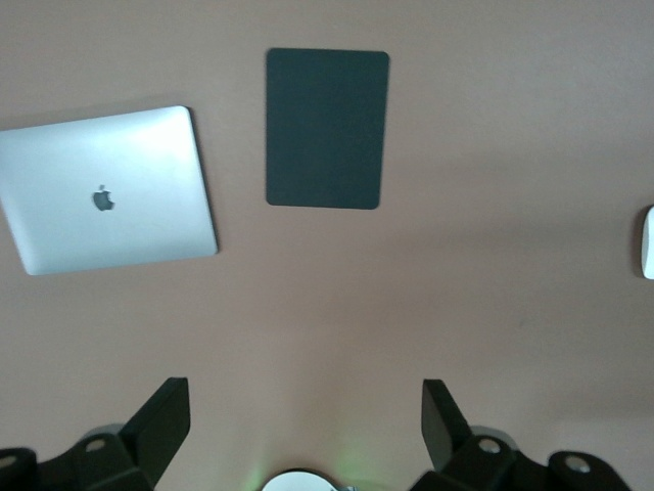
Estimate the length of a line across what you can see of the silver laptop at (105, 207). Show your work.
True size ≈ 21.3 cm
Endpoints: (93, 119), (114, 266)
Size in pixels = √((114 − 93)² + (266 − 119)²) = 148 px
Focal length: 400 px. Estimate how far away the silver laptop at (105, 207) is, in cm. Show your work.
Depth = focal length × true size / size in pixels = 400 × 21.3 / 148 = 57.6 cm
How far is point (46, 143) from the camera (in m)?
0.551
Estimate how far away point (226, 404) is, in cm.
66.9
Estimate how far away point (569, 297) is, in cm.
60.0
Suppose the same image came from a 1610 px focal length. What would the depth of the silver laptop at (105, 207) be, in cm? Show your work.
Depth = focal length × true size / size in pixels = 1610 × 21.3 / 148 = 231.7 cm
